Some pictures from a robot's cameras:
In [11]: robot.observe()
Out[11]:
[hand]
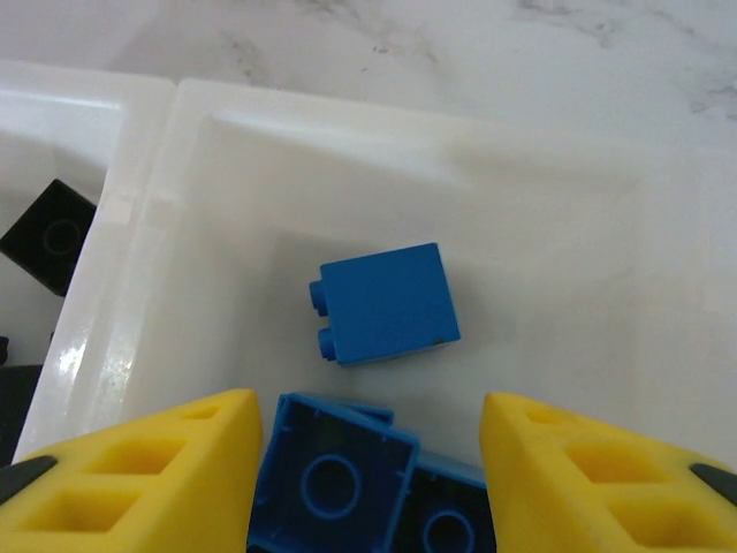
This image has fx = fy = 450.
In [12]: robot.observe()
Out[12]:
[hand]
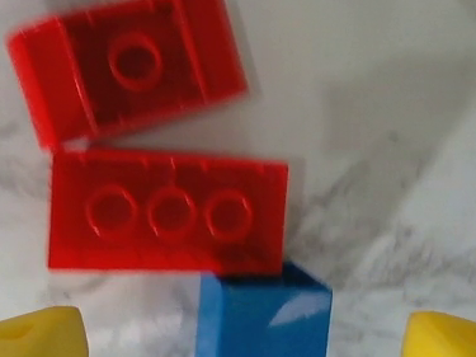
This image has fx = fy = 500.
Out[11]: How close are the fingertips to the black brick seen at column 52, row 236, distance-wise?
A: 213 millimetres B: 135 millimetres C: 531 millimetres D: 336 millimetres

B: 135 millimetres

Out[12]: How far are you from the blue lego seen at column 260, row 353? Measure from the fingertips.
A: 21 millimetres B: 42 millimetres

B: 42 millimetres

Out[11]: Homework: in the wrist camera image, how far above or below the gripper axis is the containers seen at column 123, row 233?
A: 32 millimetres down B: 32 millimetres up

B: 32 millimetres up

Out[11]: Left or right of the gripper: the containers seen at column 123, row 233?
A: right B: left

B: left

